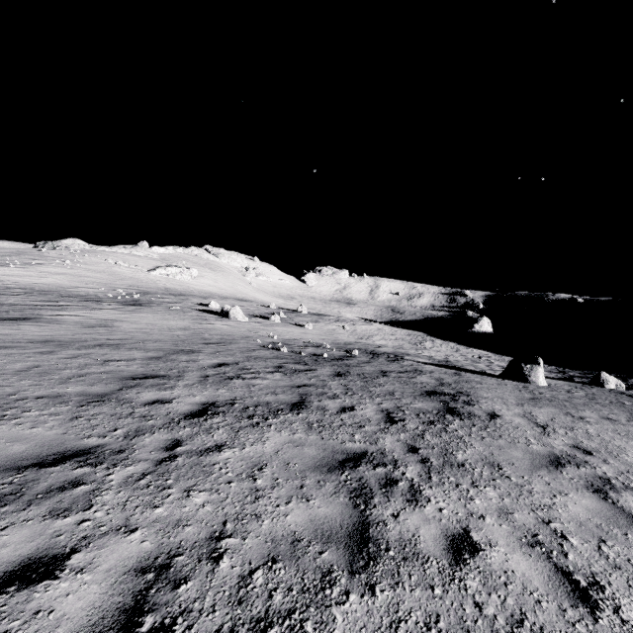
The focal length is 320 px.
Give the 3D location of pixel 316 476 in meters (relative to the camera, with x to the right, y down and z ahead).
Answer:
(0.01, 2.30, 4.56)

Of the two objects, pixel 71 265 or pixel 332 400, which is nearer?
pixel 332 400

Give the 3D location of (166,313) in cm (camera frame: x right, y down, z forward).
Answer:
(-1197, -28, 2528)

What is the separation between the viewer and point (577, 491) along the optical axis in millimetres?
5078

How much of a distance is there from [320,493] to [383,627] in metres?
1.72

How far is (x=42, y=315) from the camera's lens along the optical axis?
1705 centimetres

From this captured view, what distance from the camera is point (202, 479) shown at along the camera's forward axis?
4148 mm

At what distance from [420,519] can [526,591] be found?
1139 mm

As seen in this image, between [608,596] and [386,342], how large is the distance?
90.3 feet

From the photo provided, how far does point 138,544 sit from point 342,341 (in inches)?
823

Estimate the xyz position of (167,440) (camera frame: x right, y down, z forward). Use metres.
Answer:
(-2.37, 1.98, 5.04)

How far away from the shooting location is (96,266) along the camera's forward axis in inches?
1998

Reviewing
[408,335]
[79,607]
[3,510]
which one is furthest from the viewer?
[408,335]

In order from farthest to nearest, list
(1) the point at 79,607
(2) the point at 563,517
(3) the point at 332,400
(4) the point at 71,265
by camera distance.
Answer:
(4) the point at 71,265
(3) the point at 332,400
(2) the point at 563,517
(1) the point at 79,607

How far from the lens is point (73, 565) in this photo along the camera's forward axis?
273 cm

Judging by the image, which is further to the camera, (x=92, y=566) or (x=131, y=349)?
(x=131, y=349)

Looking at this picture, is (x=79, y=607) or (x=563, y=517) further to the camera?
(x=563, y=517)

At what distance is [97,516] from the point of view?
3.30m

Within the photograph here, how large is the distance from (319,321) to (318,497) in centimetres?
3354

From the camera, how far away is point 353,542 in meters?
3.39

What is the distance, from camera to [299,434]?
584 centimetres

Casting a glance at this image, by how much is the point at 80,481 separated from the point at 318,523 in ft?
9.54

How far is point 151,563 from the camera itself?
2838mm
